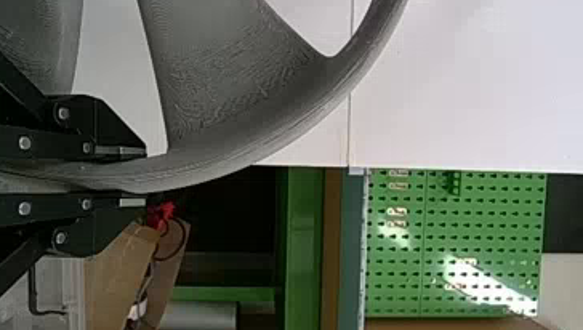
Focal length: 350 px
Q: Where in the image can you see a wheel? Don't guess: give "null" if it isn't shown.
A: (263, 125)
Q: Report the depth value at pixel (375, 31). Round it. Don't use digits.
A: fifteen centimetres
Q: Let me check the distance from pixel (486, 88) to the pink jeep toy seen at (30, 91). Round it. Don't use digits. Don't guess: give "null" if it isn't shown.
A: null
